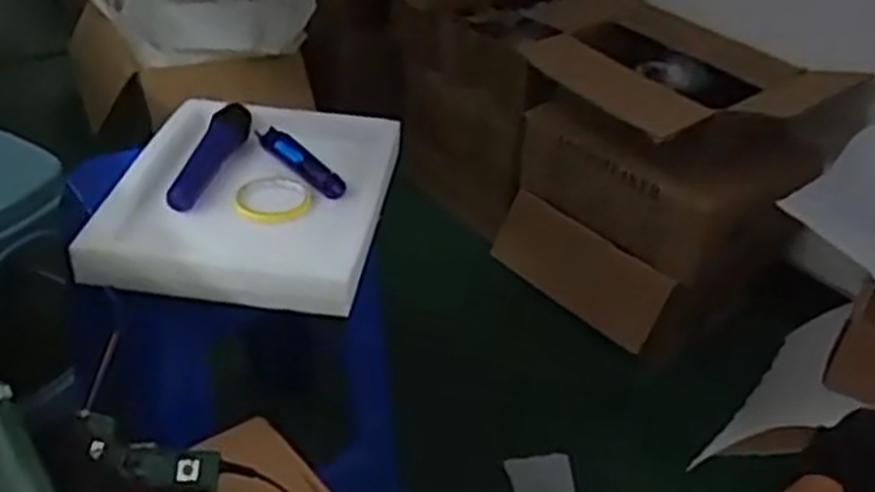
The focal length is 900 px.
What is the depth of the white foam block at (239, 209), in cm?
104.8
